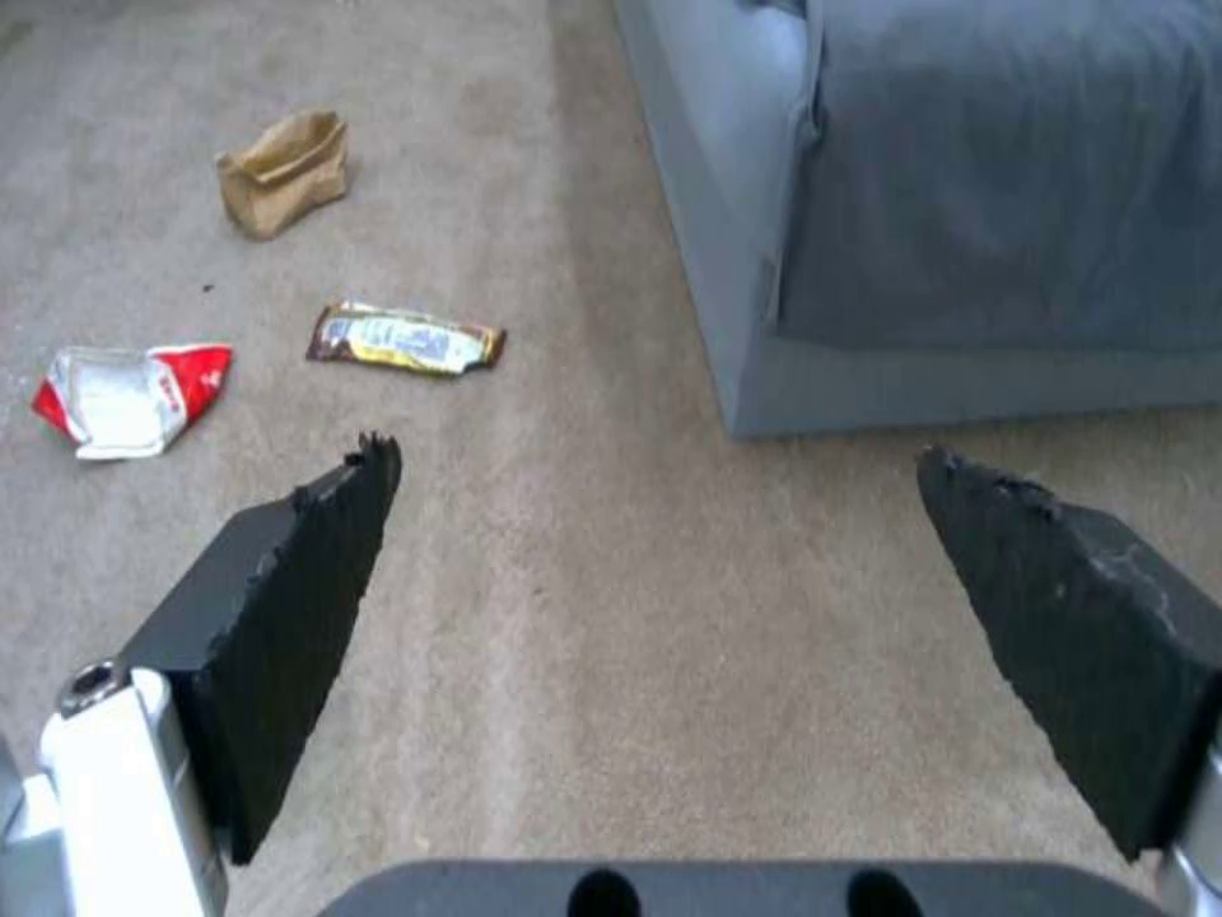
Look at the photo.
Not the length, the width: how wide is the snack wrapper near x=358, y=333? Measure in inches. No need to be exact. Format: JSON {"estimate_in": 2}
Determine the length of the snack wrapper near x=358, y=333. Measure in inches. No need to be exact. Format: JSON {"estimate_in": 8}
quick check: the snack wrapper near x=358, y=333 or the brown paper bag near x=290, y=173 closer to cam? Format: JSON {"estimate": "snack wrapper"}
